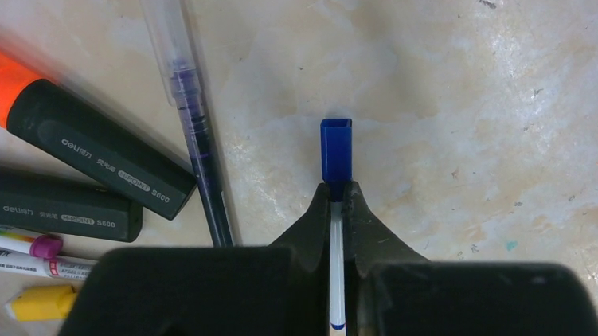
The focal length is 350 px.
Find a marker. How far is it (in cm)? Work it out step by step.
Position in the image: (43, 114)
Endpoints: (70, 164), (100, 112)
Size in pixels = √((100 − 70)² + (164 − 112)²) = 60 px
True size ≈ 2.5 cm
Distance from the camera = focal length × true size / size in pixels = 350 × 2.5 / 60 = 14.6 cm
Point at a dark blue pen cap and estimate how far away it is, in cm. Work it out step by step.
Position in the image: (336, 127)
Endpoints: (322, 160), (351, 160)
Size in pixels = 351 − 322 = 29 px
True size ≈ 1.2 cm
Distance from the camera = focal length × true size / size in pixels = 350 × 1.2 / 29 = 14.5 cm
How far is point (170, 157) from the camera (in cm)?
15.3
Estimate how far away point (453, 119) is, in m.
0.140
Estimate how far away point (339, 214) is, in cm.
10.5
